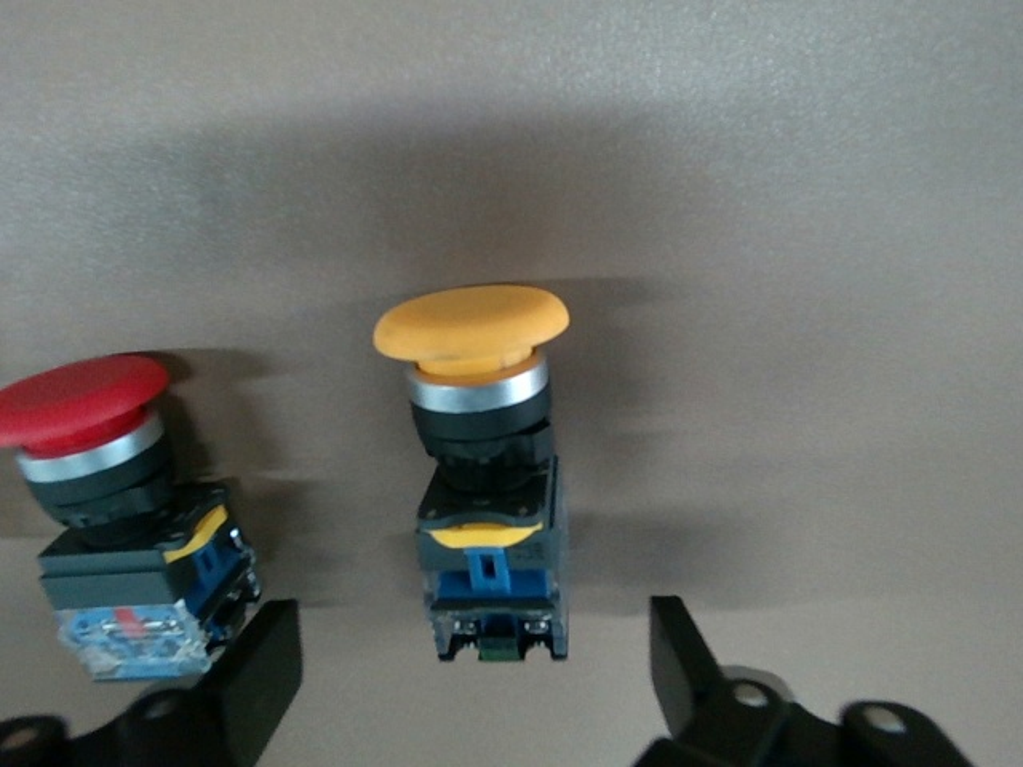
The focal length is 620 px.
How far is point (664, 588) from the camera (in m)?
0.172
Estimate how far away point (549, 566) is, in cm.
13.3
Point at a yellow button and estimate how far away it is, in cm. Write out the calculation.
Position in the image: (481, 328)
Endpoints: (374, 342), (568, 318)
Size in pixels = √((568 − 374)² + (342 − 318)²) = 195 px
True size ≈ 4.1 cm
Distance from the camera = focal length × true size ÷ size in pixels = 620 × 4.1 ÷ 195 = 13.0 cm
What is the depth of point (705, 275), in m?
0.141
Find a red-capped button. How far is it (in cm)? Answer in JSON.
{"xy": [66, 411], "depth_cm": 13.3}
